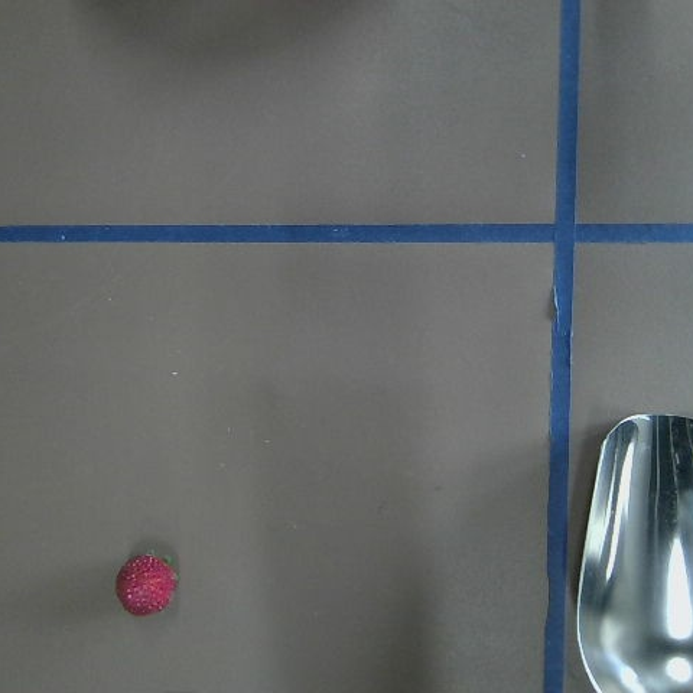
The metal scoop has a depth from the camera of 32.1 cm.
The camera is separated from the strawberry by 35.9 cm.
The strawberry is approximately 3.1 cm in width.
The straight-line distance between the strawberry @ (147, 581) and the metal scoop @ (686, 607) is 27.3 cm.
